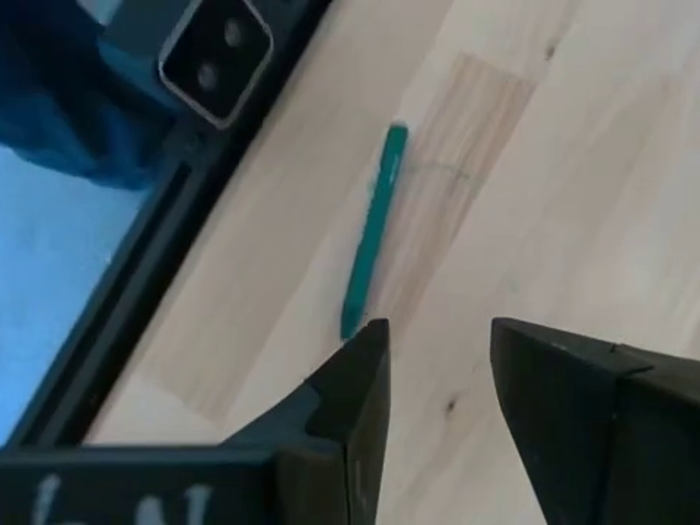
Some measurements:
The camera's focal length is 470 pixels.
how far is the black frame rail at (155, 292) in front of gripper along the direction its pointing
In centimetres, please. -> 8.7 cm.
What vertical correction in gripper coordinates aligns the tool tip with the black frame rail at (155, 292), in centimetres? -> Down by 2.7 cm.
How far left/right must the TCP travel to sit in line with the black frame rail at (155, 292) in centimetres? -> Left by 11.8 cm.
